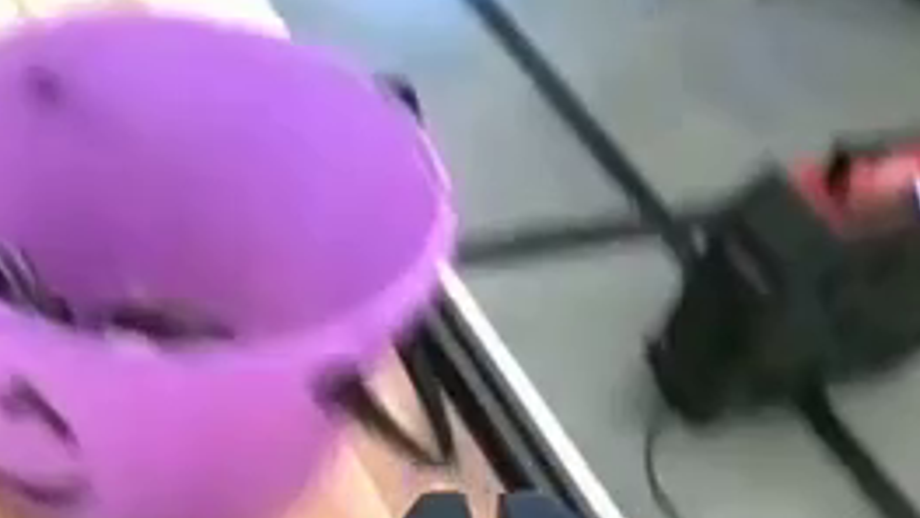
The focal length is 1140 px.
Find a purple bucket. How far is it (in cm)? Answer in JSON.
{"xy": [180, 155], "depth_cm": 46.4}
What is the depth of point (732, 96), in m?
2.431
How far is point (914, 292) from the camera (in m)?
1.681
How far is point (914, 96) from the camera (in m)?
2.619
